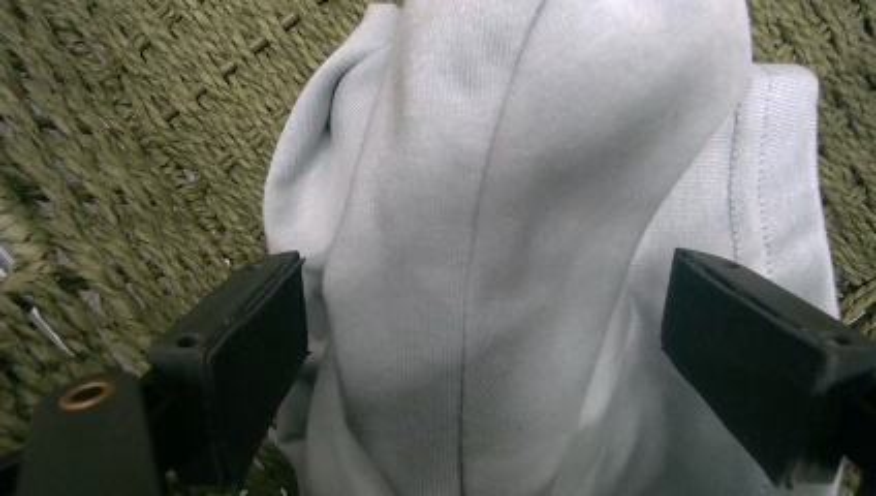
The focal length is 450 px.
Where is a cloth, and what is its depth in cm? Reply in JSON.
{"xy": [517, 156], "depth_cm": 6.9}
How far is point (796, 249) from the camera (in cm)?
8.9
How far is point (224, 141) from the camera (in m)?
0.150
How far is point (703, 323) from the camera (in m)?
0.082
